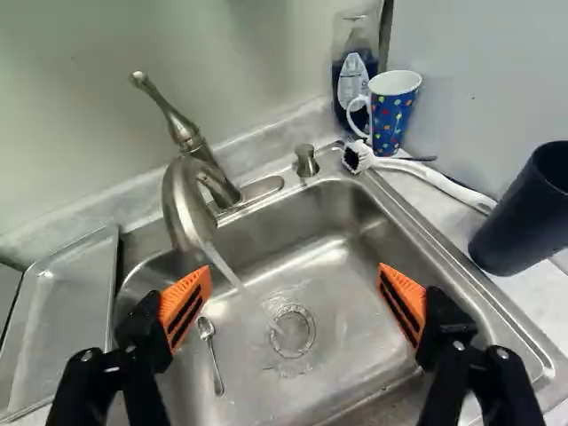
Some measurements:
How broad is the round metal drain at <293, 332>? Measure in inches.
4.1 in

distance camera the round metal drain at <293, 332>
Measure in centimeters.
50.7 cm

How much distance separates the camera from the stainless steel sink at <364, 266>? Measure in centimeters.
53.7 cm

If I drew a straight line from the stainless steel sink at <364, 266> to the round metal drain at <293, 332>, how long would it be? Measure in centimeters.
23.7 cm

